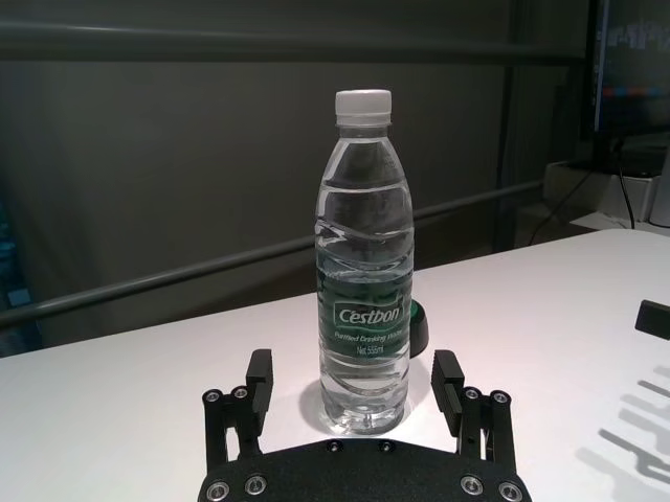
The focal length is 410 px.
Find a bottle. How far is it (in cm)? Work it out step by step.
Pixel: (363, 229)
Opposite edges: (316, 261), (412, 261)
Apparent size = 412 − 316 = 96 px
Real size ≈ 6.1 cm
Distance from the camera = focal length × real size ÷ apparent size = 410 × 6.1 ÷ 96 = 26.1 cm
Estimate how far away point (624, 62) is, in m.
0.883
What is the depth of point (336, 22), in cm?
90.0
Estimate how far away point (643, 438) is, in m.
0.275
